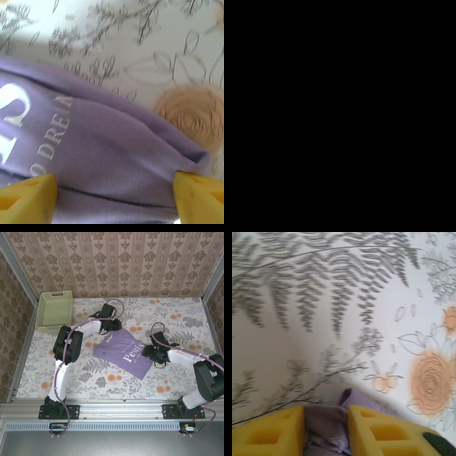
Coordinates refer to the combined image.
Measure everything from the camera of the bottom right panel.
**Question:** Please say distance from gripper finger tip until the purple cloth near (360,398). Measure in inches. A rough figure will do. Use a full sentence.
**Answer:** Distance from the claw tips to the purple cloth near (360,398) is estimated at 1 inch.

